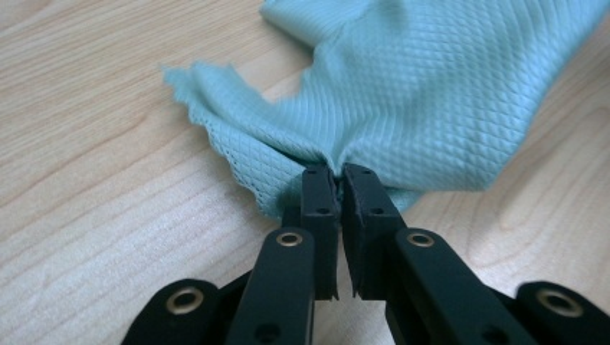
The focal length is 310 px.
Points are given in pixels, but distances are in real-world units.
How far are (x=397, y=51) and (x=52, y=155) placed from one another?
134 mm

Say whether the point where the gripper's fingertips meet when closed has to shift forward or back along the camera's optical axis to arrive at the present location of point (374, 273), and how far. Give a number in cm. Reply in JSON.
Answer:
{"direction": "back", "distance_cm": 3.9}

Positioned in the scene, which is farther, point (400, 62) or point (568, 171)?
point (568, 171)

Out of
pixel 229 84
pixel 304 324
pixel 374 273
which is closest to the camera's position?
pixel 304 324

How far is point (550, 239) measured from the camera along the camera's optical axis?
12.3 cm

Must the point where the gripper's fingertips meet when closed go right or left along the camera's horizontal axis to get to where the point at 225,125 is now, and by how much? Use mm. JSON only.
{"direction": "left", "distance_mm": 36}

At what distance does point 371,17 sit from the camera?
13.2 cm

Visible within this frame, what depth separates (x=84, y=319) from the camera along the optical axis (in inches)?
3.71

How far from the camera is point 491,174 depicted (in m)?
0.087

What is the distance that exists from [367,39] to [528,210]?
0.097 meters

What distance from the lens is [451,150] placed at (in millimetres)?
91

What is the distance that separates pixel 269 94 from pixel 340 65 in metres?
0.034

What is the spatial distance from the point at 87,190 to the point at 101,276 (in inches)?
1.30

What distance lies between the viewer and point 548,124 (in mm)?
153

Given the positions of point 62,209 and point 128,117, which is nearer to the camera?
point 62,209

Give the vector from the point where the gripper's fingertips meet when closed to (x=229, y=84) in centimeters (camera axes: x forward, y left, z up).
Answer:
(0.7, 3.9, 4.2)

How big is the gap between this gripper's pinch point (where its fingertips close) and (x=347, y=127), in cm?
2.5

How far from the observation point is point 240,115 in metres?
0.106

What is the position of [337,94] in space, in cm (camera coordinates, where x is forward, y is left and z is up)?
(12.3, -1.3, 3.1)

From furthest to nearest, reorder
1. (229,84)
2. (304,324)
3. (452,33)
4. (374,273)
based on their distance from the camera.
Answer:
(229,84), (452,33), (374,273), (304,324)

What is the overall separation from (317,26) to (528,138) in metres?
0.113

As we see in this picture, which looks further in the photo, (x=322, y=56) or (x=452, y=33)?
(x=322, y=56)

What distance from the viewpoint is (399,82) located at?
0.357 ft

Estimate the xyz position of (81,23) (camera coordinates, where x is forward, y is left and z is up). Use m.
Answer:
(0.151, 0.110, 0.073)

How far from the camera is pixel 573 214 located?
5.12 inches

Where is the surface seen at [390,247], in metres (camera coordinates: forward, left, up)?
(0.070, -0.019, -0.017)

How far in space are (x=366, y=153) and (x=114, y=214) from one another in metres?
0.090
